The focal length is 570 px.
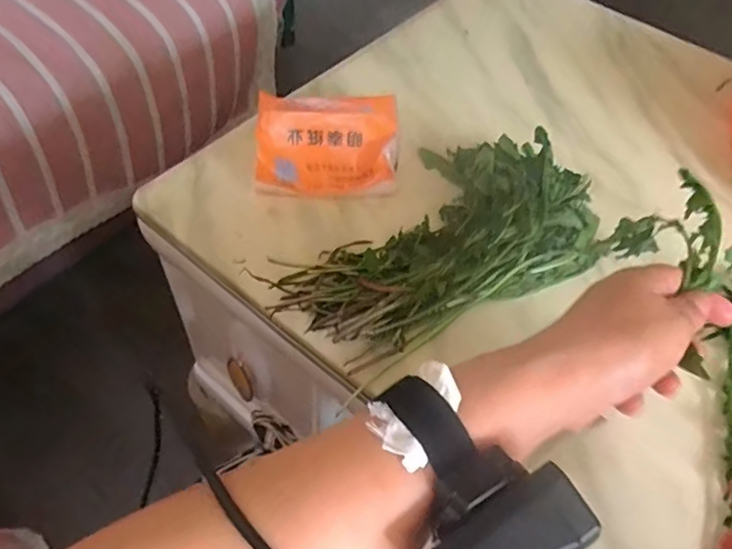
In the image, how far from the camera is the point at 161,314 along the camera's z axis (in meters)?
1.230

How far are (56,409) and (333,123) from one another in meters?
0.900

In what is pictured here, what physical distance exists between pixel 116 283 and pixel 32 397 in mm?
251

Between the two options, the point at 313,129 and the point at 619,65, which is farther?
the point at 619,65

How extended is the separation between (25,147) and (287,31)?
0.914 metres

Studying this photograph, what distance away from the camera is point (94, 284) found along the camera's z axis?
3.489ft

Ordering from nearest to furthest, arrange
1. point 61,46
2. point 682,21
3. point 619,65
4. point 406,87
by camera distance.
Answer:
point 406,87
point 619,65
point 61,46
point 682,21

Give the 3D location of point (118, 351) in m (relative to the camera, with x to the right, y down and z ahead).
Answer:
(-0.515, 0.160, 1.175)

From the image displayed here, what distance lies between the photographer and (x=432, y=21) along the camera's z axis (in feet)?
2.292

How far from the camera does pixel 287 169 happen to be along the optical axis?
19.19 inches

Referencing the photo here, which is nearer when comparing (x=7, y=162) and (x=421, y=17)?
(x=421, y=17)

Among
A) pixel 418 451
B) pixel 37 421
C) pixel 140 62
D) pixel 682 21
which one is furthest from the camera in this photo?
pixel 682 21

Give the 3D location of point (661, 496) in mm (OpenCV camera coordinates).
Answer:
(198, 149, 379)

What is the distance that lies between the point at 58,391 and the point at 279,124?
855 millimetres

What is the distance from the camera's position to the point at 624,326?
0.878ft

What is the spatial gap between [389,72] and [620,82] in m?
0.270

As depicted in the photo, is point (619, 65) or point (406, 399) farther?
point (619, 65)

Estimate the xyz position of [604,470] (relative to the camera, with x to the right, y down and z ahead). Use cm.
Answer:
(16.3, 13.4, 38.6)

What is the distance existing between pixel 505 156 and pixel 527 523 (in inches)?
13.97

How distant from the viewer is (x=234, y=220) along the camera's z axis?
485 mm

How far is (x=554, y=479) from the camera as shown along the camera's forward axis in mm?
226

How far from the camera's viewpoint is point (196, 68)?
3.173 ft

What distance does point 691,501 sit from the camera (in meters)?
0.377
